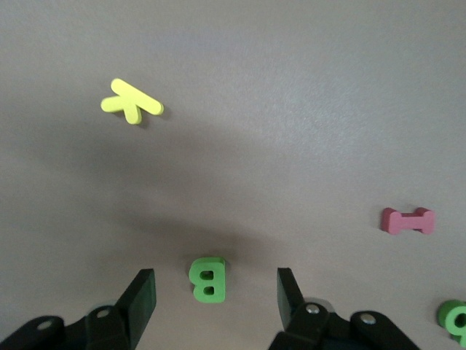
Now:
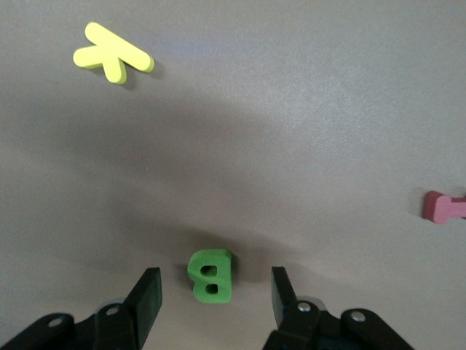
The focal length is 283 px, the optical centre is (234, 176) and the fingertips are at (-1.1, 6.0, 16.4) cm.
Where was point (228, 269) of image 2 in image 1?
[223, 274]
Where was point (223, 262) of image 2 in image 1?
[218, 267]
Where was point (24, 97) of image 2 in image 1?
[59, 133]
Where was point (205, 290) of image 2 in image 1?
[203, 291]
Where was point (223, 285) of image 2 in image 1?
[219, 287]
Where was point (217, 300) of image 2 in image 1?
[213, 300]
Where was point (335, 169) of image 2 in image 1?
[309, 190]
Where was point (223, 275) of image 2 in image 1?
[218, 279]
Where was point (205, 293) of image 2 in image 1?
[203, 294]
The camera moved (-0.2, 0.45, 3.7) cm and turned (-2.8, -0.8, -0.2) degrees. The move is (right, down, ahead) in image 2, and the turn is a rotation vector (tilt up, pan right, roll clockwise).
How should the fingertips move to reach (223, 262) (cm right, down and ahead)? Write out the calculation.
Same point in image 1: (218, 267)
Lens distortion: small
With the camera's turn undone = (218, 267) rotated by (2.8, 0.8, 0.2) degrees = (222, 252)
Disparity in y = 252 - 262 = -10 px
Pixels from centre = 252 - 176 = 76 px
Depth = (focal length * move down - pixels from centre * move ahead) / disparity = (283 * 0.45 - 76 * 3.7) / (-10) = (127.35 - 281.2) / (-10) = -153.85 / (-10) = 15.4 cm
Right of the camera = (x - centre x) * depth / focal length = (223 - 234) * 15.4 / 283 = -0.6 cm
Down from the camera = (y - centre y) * depth / focal length = (262 - 176) * 15.4 / 283 = 4.7 cm
From the fingertips = (right, down, depth) - fingertips = (-0.6, 4.7, 15.4) - (-1.1, 6.0, 16.4) = (0.5, -1.3, -1.0) cm
Is that point where the fingertips would close? maybe
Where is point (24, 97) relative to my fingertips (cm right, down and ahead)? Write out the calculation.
Same point in image 1: (59, 133)
Lens distortion: small
With the camera's turn undone = (59, 133) rotated by (2.8, 0.8, 0.2) degrees = (63, 119)
Disparity in x = 63 - 24 = 39 px
Pixels from centre = 63 - 234 = -171 px
Depth = (focal length * move right - pixels from centre * move ahead) / disparity = (283 * (-0.2) - (-171) * 3.7) / 39 = (-56.6 - (-632.7)) / 39 = 576.1 / 39 = 14.8 cm
Right of the camera = (x - centre x) * depth / focal length = (24 - 234) * 14.8 / 283 = -11.0 cm
Down from the camera = (y - centre y) * depth / focal length = (97 - 176) * 14.8 / 283 = -4.1 cm
From the fingertips = (right, down, depth) - fingertips = (-11.0, -4.1, 14.8) - (-1.1, 6.0, 16.4) = (-9.9, -10.1, -1.6) cm
Is that point where the fingertips would close? no
